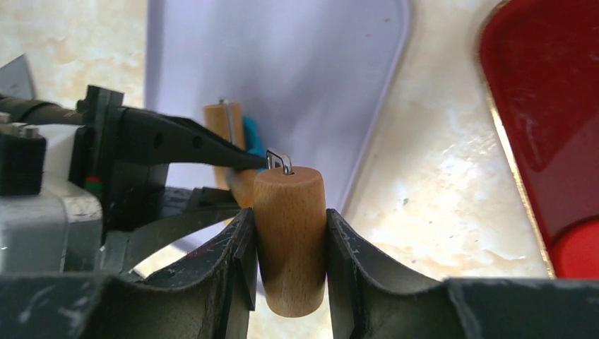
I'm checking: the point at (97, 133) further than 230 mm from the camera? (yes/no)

no

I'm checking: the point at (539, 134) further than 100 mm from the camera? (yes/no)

yes

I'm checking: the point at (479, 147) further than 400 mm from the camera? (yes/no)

no

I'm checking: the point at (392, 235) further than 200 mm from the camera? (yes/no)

yes

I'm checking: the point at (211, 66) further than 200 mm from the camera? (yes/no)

yes

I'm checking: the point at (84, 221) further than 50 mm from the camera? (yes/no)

yes

